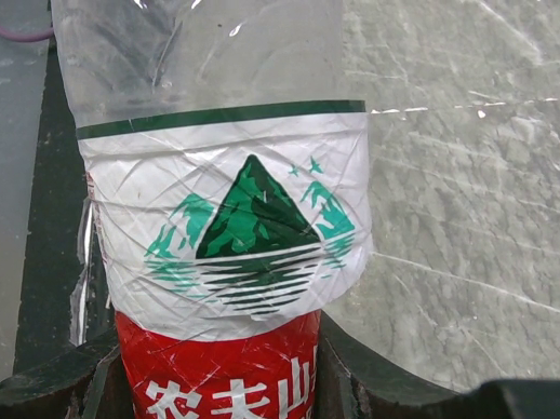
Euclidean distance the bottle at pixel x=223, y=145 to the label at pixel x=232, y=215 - 1.1 centimeters.
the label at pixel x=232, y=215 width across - 5.2 centimeters.
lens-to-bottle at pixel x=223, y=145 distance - 6.7 centimeters.
